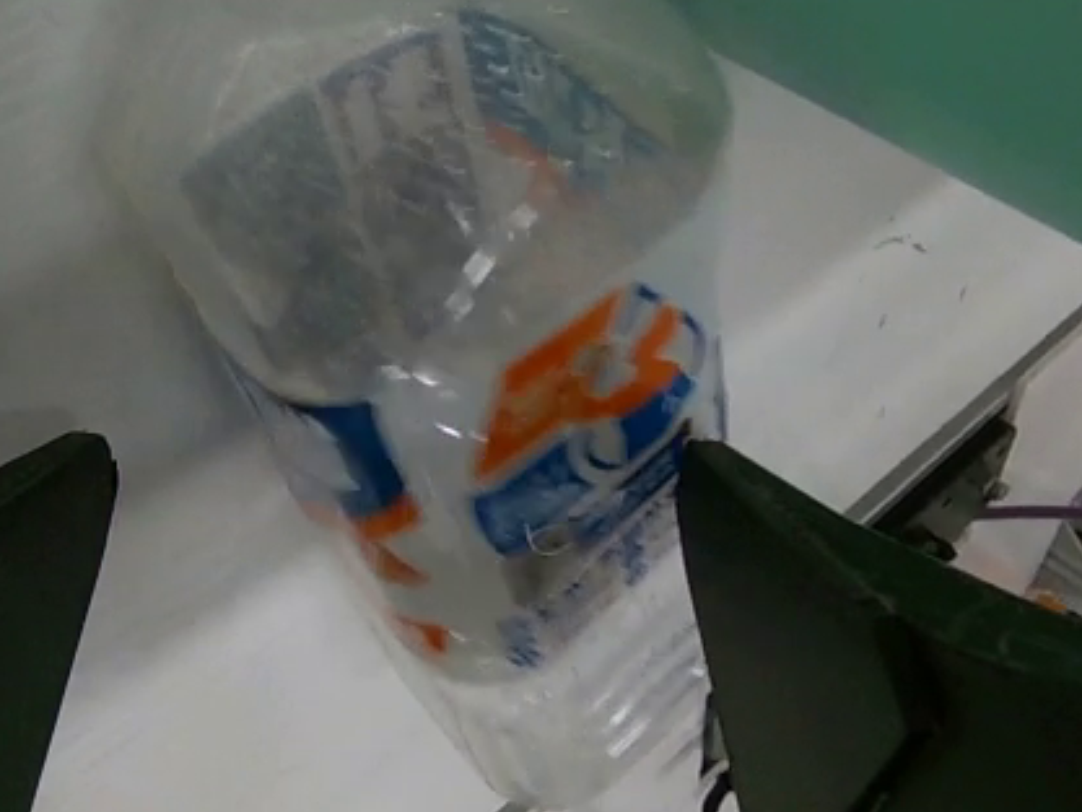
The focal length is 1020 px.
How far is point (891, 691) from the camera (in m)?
0.079
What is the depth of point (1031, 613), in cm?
8.4
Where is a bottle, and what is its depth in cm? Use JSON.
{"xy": [419, 141], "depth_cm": 10.1}
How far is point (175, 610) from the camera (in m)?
0.193
